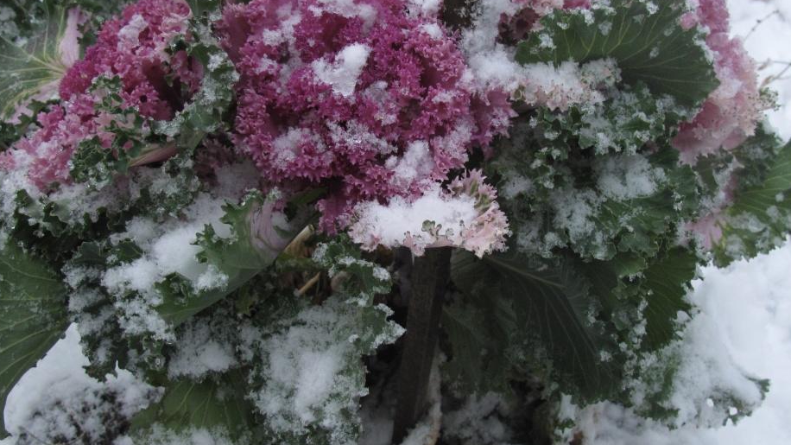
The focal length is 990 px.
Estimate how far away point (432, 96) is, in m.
0.49
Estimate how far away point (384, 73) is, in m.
0.49
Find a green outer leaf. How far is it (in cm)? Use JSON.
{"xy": [629, 44], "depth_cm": 49.3}
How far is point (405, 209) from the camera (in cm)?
47.8
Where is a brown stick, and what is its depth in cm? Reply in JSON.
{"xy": [420, 337], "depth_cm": 61.9}
